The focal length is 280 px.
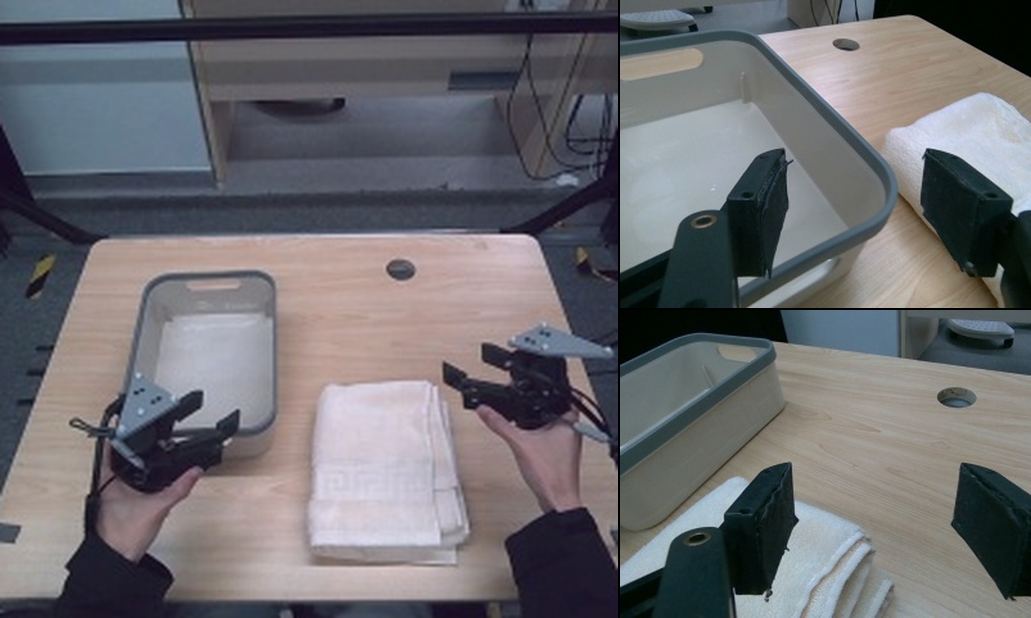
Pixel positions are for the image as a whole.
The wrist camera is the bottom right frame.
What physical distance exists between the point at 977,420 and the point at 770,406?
260 millimetres

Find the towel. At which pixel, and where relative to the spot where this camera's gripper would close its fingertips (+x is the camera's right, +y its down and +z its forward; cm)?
(823, 561), offset (-2.0, 5.3, 6.0)

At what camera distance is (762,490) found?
82 millimetres

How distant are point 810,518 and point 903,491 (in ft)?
0.369

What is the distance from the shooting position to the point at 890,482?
0.275 m

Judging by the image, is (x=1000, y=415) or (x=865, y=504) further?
(x=1000, y=415)

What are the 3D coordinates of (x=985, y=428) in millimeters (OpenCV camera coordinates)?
(182, -40, 302)

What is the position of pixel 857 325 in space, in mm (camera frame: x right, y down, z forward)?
(165, -720, 1427)

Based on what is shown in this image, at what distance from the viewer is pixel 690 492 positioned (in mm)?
312

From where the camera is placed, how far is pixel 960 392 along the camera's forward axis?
358 mm

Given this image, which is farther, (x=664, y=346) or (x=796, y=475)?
(x=664, y=346)

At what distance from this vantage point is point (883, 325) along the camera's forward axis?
1.373 meters

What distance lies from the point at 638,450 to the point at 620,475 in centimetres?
2.5

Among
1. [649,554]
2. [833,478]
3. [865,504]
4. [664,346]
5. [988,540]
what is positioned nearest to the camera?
[988,540]

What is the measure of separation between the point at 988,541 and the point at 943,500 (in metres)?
0.182

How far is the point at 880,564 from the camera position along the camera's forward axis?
0.219 meters

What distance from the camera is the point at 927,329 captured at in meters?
1.615

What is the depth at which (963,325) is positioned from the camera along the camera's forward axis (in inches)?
63.07
